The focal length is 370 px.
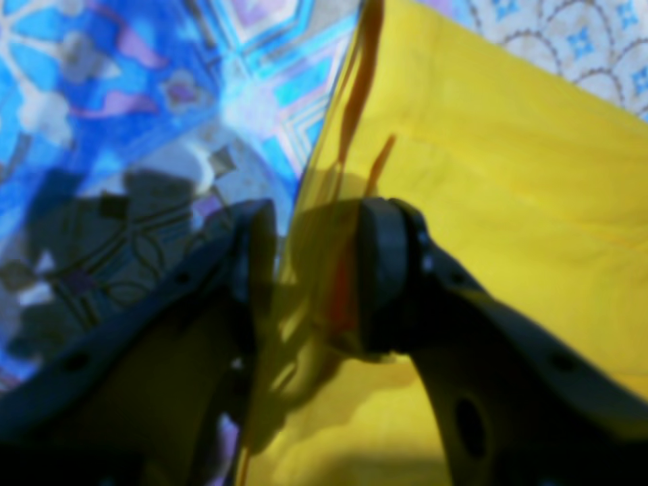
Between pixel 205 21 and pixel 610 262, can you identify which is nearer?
pixel 205 21

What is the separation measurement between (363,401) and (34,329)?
0.355ft

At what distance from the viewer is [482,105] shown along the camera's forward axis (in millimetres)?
120

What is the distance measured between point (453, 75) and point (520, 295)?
0.277ft

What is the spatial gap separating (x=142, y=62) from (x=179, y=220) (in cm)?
4.7

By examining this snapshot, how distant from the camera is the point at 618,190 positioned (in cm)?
13.8

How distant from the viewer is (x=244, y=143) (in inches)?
4.63

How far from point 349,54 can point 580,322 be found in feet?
0.46

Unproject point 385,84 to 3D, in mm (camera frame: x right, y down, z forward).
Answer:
(19, -49, 113)

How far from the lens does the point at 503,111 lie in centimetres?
12.2

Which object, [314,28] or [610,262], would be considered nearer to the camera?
[314,28]

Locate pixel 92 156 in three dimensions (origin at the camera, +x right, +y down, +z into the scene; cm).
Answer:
(-6.7, -2.5, 10.8)

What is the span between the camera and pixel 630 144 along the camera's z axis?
13.3 cm

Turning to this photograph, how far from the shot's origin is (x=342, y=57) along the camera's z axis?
0.12 metres

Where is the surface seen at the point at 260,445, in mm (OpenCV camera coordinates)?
(-21, 68, 123)

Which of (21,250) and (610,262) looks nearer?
(21,250)

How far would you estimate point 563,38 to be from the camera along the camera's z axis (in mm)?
142

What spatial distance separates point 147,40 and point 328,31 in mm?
55

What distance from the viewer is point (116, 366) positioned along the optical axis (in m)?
0.06

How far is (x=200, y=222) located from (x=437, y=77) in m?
0.09

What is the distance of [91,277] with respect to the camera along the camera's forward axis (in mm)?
113
